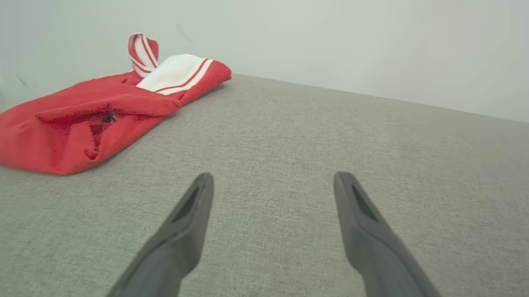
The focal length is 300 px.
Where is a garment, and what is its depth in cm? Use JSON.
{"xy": [65, 130], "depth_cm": 27.9}
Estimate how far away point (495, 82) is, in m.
0.60
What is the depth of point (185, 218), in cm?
8.6
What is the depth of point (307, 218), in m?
0.24
